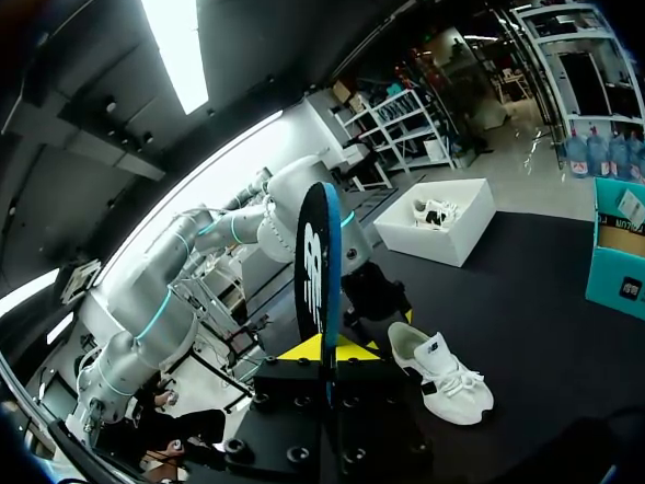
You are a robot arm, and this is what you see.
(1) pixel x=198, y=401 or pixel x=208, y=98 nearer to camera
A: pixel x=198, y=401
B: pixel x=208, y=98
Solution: B: pixel x=208, y=98
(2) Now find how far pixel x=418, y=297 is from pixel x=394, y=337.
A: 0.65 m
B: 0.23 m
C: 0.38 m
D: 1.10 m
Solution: B: 0.23 m
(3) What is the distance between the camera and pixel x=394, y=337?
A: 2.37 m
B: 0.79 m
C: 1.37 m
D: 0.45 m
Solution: D: 0.45 m
